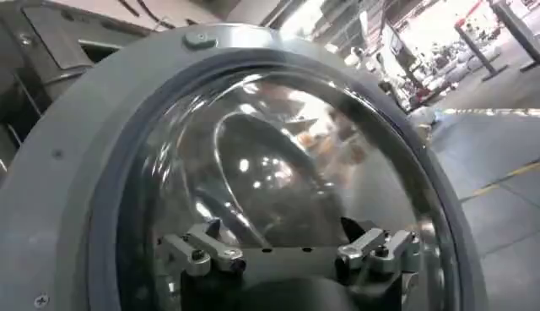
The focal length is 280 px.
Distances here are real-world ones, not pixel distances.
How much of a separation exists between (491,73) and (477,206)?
3.219m

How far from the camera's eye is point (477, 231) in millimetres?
1095

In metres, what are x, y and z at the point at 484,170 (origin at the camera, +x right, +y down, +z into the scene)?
(1.193, 0.062, 1.540)

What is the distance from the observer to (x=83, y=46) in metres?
0.405

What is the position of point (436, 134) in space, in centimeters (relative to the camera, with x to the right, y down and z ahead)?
(190.4, -27.9, 318.0)

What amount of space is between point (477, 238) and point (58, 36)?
1.353 m

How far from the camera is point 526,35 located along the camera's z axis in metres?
2.519

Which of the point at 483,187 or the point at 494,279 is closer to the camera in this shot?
the point at 494,279

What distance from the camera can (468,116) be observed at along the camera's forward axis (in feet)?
9.700

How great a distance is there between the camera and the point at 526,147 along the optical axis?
1461 mm

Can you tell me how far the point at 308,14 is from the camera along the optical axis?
5.454 meters

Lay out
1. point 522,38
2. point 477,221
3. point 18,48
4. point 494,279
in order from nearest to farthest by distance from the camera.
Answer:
point 18,48 < point 494,279 < point 477,221 < point 522,38

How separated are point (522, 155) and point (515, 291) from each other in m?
0.975

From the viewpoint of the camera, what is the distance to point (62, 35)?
0.384 m

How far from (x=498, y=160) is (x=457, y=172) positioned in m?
0.250

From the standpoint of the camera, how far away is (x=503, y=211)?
3.595 feet

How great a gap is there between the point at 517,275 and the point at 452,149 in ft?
5.825

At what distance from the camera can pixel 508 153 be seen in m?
1.533

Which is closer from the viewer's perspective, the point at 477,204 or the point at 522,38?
the point at 477,204

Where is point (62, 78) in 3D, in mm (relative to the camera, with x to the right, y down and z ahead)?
(-265, -102, 350)

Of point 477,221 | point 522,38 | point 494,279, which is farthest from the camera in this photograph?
point 522,38

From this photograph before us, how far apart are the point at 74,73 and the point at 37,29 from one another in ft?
0.246
